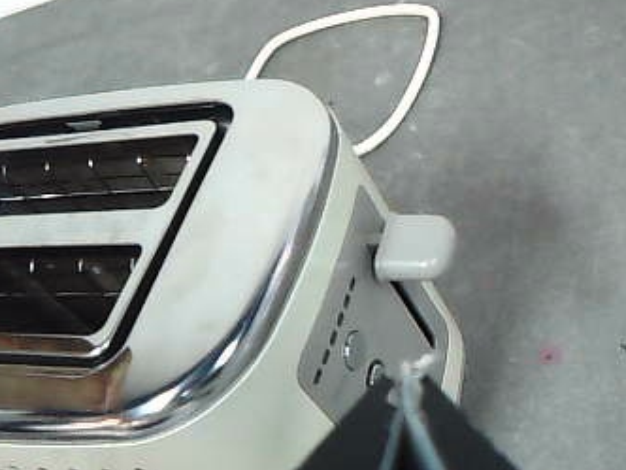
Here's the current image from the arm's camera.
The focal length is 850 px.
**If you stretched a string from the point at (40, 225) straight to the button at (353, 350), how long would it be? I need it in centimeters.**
About 12.5 cm apart.

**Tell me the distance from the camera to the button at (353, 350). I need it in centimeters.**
Maybe 30.5 cm.

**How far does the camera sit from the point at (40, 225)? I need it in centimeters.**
The point at (40, 225) sits about 32.9 cm away.

